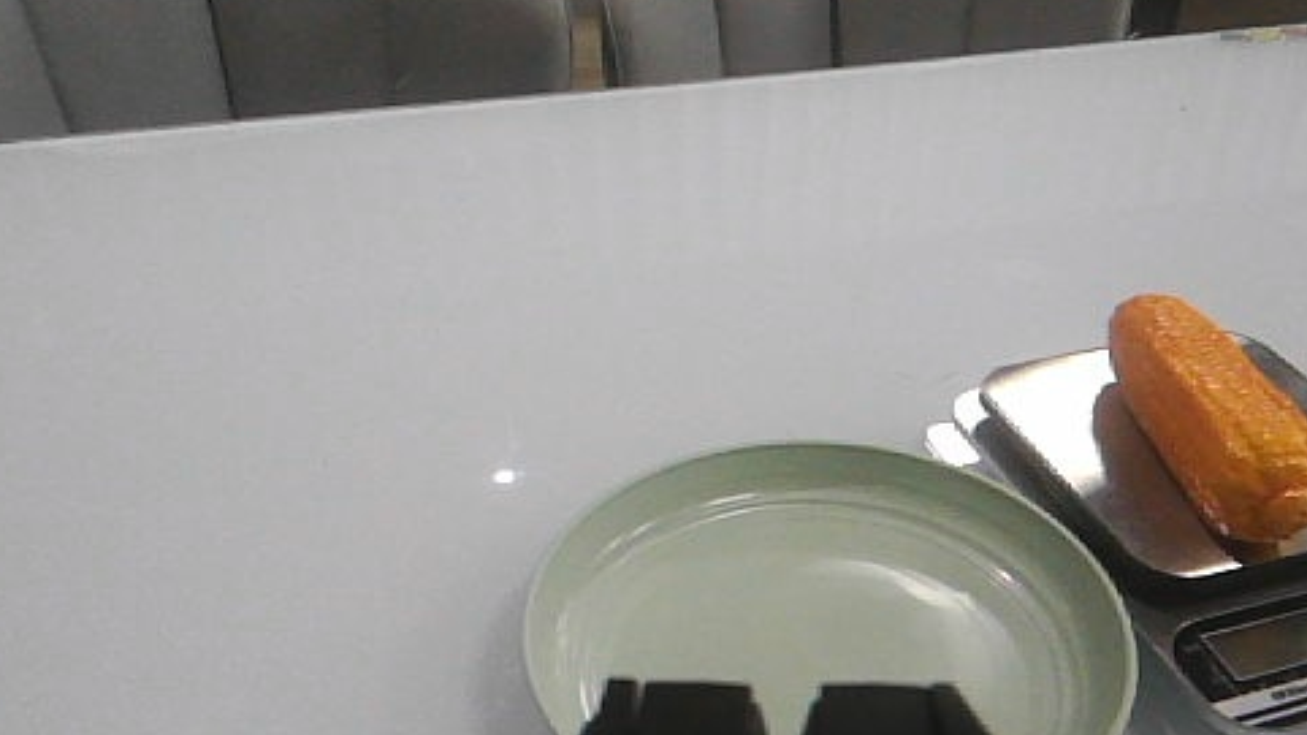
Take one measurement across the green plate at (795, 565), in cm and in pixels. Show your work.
Real size ≈ 19.5 cm
Edge pixels: (531, 605), (1130, 629)
Size in pixels = sqrt((1130 - 531)^2 + (629 - 605)^2) = 599 px
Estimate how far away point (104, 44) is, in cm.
102.2
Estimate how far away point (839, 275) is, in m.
0.70
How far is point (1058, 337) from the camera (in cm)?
65.1
